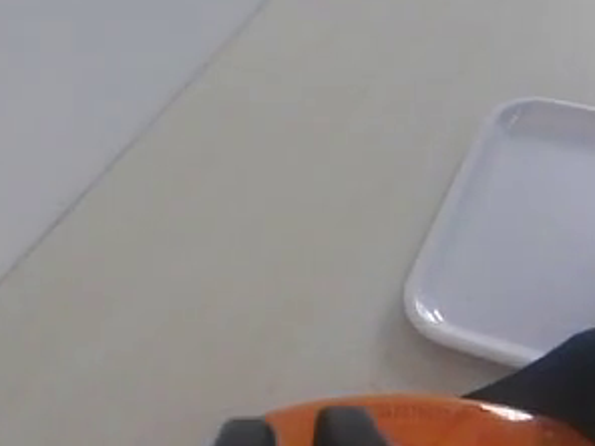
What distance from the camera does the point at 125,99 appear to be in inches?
22.03

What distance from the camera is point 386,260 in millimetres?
503

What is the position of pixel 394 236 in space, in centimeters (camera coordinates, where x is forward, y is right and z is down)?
(51.4, 5.1, 0.7)

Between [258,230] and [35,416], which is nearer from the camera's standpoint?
[35,416]

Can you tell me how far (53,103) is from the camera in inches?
19.96

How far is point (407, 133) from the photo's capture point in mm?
569

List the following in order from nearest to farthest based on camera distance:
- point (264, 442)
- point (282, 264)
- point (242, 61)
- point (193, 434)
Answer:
point (264, 442)
point (193, 434)
point (282, 264)
point (242, 61)

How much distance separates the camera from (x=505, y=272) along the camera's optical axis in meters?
0.486

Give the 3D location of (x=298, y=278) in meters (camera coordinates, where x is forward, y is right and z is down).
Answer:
(0.501, 0.001, 0.028)

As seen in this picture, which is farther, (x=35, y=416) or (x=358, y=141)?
(x=358, y=141)

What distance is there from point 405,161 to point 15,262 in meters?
0.219

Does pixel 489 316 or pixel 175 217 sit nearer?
pixel 489 316

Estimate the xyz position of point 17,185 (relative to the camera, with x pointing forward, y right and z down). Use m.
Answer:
(0.504, -0.142, -0.019)

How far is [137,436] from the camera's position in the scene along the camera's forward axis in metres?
0.444

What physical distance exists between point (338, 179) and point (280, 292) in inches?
3.33

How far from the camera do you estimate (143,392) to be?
461mm

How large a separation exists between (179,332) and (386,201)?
13.3 cm

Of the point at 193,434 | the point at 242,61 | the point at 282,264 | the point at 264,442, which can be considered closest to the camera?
the point at 264,442

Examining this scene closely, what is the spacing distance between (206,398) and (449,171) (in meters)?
0.188

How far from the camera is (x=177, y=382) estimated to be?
0.464 m

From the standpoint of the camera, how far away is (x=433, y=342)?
0.463m

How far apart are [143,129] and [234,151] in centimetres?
5.8

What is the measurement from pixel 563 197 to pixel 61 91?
26.5 cm
